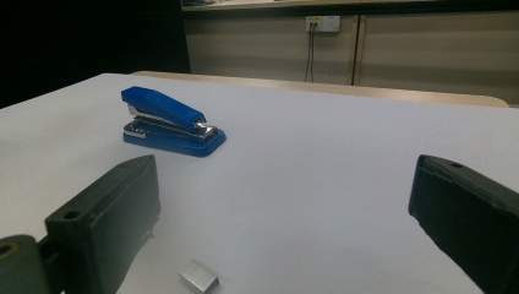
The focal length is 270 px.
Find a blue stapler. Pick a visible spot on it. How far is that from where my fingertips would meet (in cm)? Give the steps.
Where the fingertips would meet: at (280, 162), depth ≈ 11.2 cm
Blue stapler: at (168, 126), depth ≈ 31.3 cm
Forward = object depth − fingertip depth = 31.3 − 11.2 = 20.1 cm
Right of the fingertips ≈ -11.6 cm
Down from the fingertips ≈ -3.0 cm
Total distance = √(forward² + right² + down²) = √(20.1² + (-11.6)² + (-3.0)²) = 23.4 cm
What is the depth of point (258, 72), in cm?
161.0
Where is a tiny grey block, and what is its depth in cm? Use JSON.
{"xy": [201, 278], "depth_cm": 16.7}
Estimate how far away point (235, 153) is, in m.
0.293
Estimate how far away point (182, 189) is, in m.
0.248
